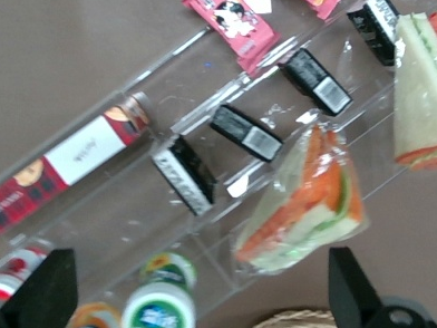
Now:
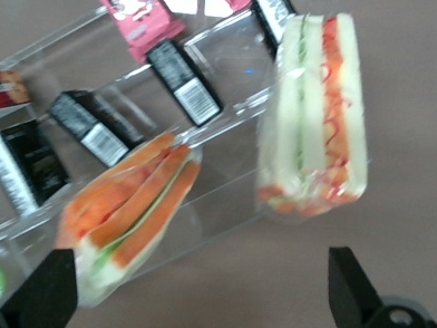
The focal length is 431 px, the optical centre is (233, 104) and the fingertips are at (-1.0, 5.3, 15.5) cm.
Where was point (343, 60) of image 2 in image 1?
out of view
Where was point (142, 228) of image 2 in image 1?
[351, 193]
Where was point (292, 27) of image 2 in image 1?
[406, 25]
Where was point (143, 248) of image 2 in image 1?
[360, 206]
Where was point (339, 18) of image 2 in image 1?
out of view
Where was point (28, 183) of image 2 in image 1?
[199, 186]
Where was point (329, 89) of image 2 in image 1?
out of view
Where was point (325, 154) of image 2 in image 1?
out of view
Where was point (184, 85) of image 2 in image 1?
[320, 83]
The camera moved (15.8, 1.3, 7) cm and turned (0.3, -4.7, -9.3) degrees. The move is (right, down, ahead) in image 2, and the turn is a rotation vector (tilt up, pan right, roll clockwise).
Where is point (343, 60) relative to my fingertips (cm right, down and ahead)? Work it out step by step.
Same point in image 1: out of view, so can't triangulate
Estimated depth: about 27.8 cm
Right of the camera = (x - centre x) * depth / focal length = (343 - 233) * 27.8 / 431 = 7.1 cm
Down from the camera = (y - centre y) * depth / focal length = (60 - 104) * 27.8 / 431 = -2.8 cm
From the fingertips = (right, down, depth) - fingertips = (7.1, -2.8, 27.8) - (-1.0, 5.3, 15.5) = (8.1, -8.1, 12.3) cm
Between the fingers? no
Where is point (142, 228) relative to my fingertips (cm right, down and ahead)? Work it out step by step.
Same point in image 1: (351, 193)
Lens distortion: small
With the camera's turn undone = (351, 193) rotated by (-0.3, 4.7, 9.3) degrees = (373, 219)
Disparity in x = 373 - 142 = 231 px
Pixels from centre = 373 - 233 = 140 px
Depth = (focal length * move right - pixels from centre * move ahead) / disparity = (431 * 15.8 - 140 * 7) / 231 = (6809.8 - 980) / 231 = 5829.8 / 231 = 25.2 cm
Right of the camera = (x - centre x) * depth / focal length = (142 - 233) * 25.2 / 431 = -5.3 cm
Down from the camera = (y - centre y) * depth / focal length = (228 - 104) * 25.2 / 431 = 7.3 cm
From the fingertips = (right, down, depth) - fingertips = (-5.3, 7.3, 25.2) - (-1.0, 5.3, 15.5) = (-4.3, 2.0, 9.7) cm
Between the fingers? no
